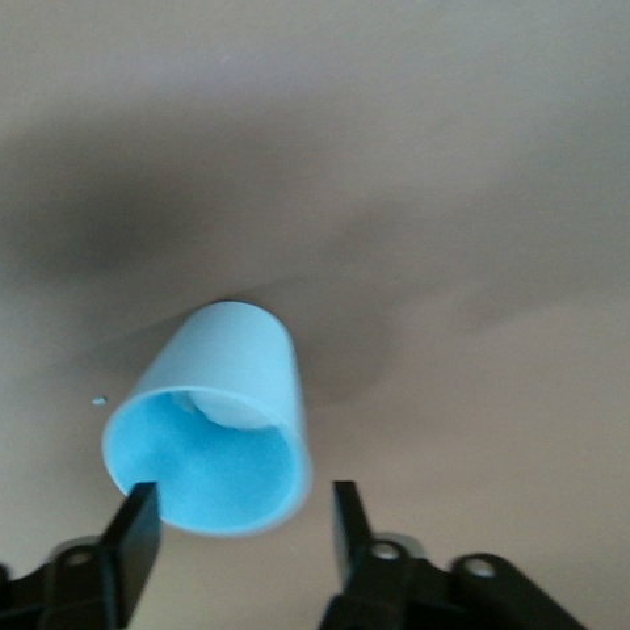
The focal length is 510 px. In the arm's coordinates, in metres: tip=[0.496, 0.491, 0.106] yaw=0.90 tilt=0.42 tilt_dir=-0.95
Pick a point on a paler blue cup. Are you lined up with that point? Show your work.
Paler blue cup: pixel (211, 425)
Spot straight below the gripper: (280, 335)
Error right in the picture ≈ -0.029 m
Error up in the picture ≈ -0.029 m
Picture right, in the arm's axes = (cos(yaw), sin(yaw)) = (cos(0.90), sin(0.90)) = (0.622, 0.783)
Picture up, in the arm's axes = (-sin(yaw), cos(yaw)) = (-0.783, 0.622)
Move = error right * picture right + error up * picture up = -0.029 * (0.622, 0.783) + (-0.029) * (-0.783, 0.622) = (0.005, -0.041) m
Goal = tip + move = (0.496, 0.491) + (0.005, -0.041) = (0.501, 0.450) m
Distance to move = sqrt(0.005^2 + (-0.041)^2) = 0.041 m
Lined up (within 0.02 m)? 0.041 >= 0.02, so no
